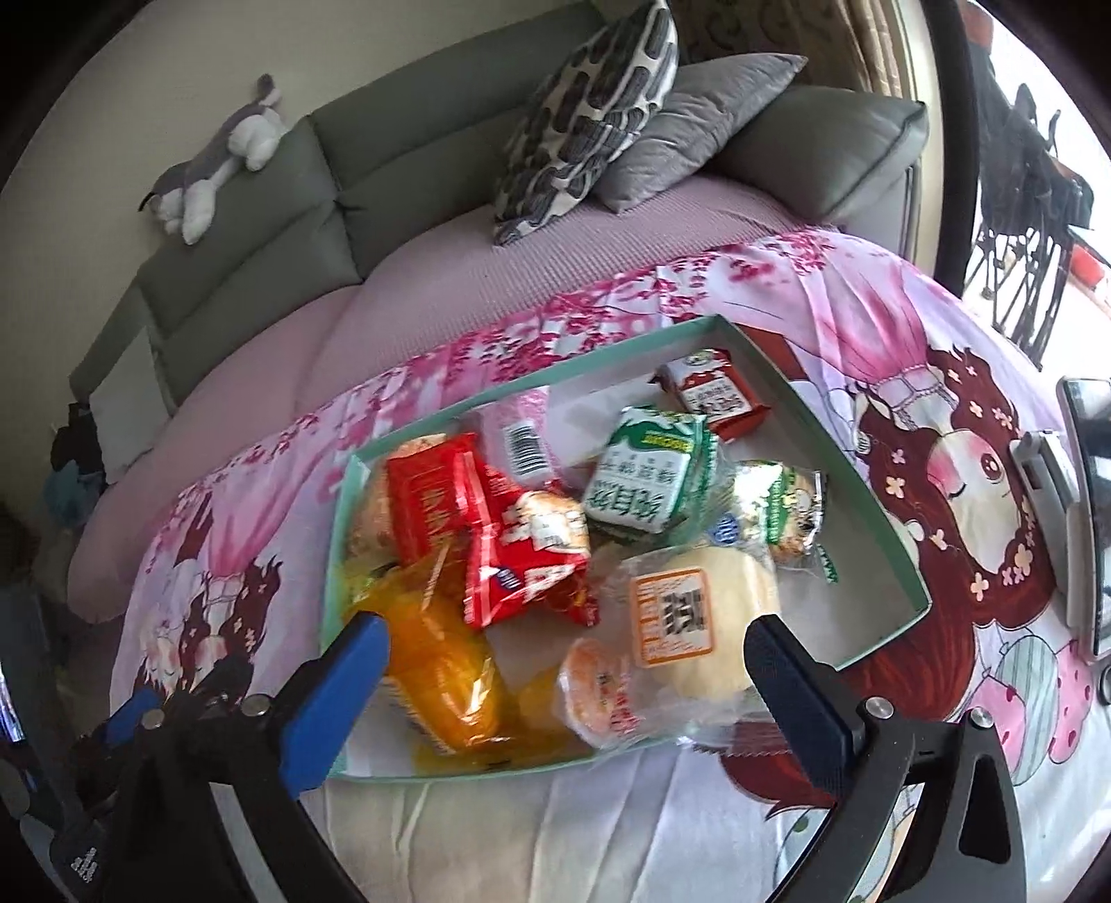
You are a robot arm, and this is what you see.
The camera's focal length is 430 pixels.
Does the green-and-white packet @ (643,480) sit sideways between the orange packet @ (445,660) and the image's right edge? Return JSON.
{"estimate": "yes"}

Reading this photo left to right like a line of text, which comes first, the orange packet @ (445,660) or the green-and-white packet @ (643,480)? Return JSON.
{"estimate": "the orange packet"}

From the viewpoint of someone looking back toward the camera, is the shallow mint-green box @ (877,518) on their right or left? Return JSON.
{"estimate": "left"}

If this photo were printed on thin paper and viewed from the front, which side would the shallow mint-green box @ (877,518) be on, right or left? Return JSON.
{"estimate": "right"}

